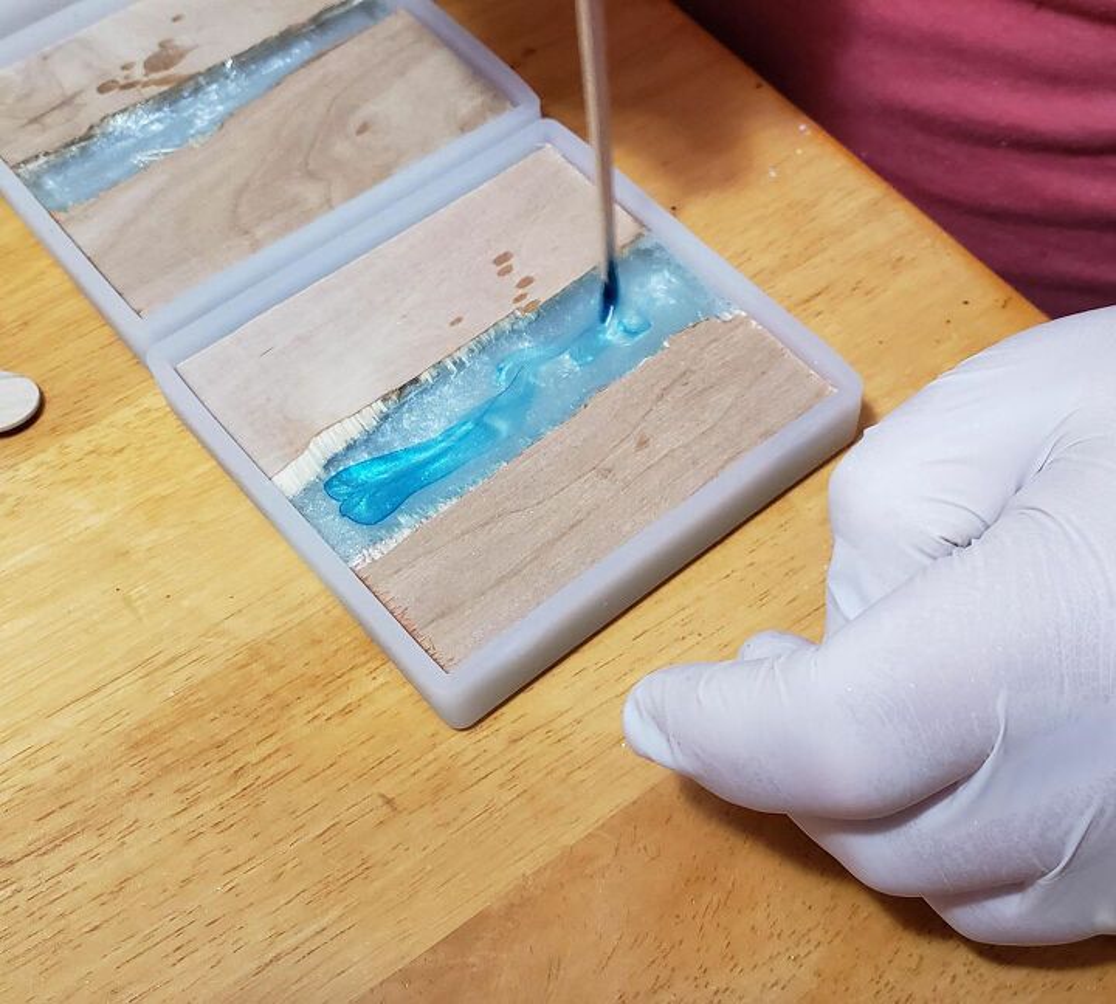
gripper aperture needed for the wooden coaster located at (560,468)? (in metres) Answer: Approximately 0.11 m.
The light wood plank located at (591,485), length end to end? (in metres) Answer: Approximately 0.10 m.
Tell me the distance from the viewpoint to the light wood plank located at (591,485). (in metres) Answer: Approximately 0.40 m.
